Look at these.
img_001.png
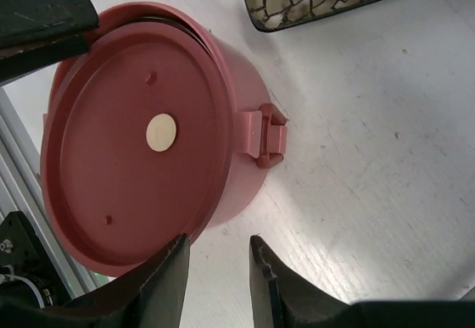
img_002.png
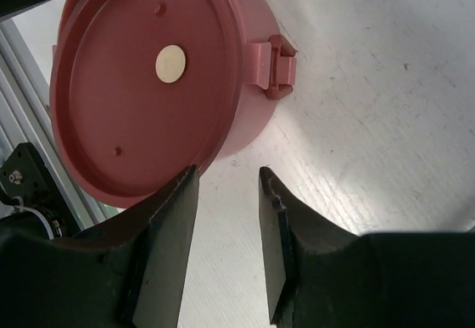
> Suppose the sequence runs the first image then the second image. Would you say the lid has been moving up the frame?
yes
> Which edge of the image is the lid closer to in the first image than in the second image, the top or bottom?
bottom
